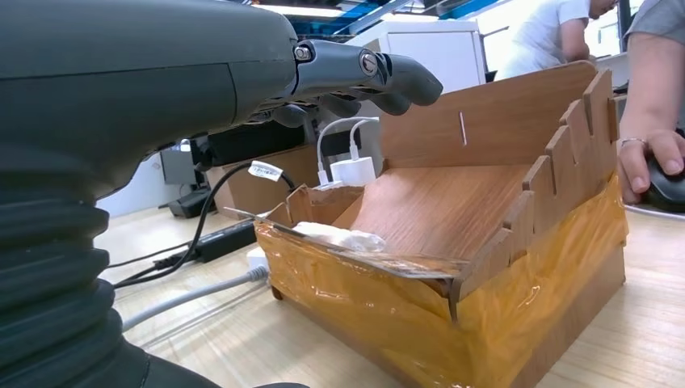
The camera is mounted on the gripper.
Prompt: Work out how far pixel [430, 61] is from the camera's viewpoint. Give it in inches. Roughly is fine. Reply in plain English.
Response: Judging by eye, pixel [430, 61] is 18 inches from the camera.

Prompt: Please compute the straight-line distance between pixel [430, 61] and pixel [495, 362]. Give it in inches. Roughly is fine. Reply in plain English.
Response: The distance from pixel [430, 61] to pixel [495, 362] is 16 inches.

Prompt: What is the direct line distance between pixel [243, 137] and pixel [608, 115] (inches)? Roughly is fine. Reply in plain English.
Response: As the crow flies, pixel [243, 137] to pixel [608, 115] is 28 inches.

